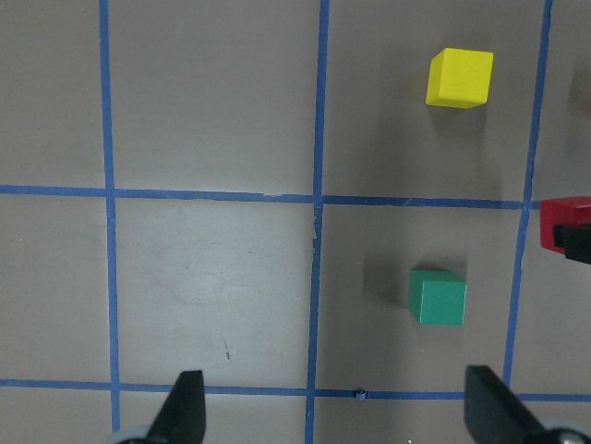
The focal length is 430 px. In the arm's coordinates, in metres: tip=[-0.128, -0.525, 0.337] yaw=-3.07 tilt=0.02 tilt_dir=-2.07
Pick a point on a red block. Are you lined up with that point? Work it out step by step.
Red block: pixel (567, 210)
Where the gripper would land: (307, 244)
Error right in the picture ≈ 0.253 m
Error up in the picture ≈ 0.039 m
Picture right, in the arm's axes = (cos(yaw), sin(yaw)) = (cos(-3.07), sin(-3.07)) = (-0.997, -0.072)
Picture up, in the arm's axes = (-sin(yaw), cos(yaw)) = (0.072, -0.997)
Move = error right × picture right + error up × picture up = 0.253 × (-0.997, -0.072) + 0.039 × (0.072, -0.997) = (-0.249, -0.057) m
Goal = tip + move = (-0.128, -0.525) + (-0.249, -0.057) = (-0.377, -0.582) m
Length of the move = √((-0.249)² + (-0.057)²) = 0.255 m
Lined up (within 0.02 m)? 0.255 ≥ 0.02, so no
